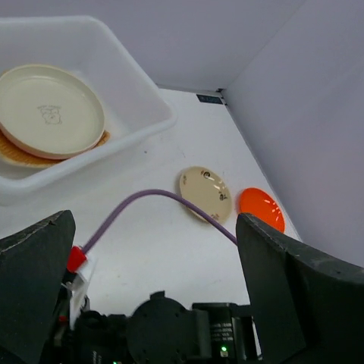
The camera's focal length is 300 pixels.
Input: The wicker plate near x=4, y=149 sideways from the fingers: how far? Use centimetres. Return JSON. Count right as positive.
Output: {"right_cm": -26}
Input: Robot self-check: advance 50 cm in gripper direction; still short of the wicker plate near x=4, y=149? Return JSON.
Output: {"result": false}
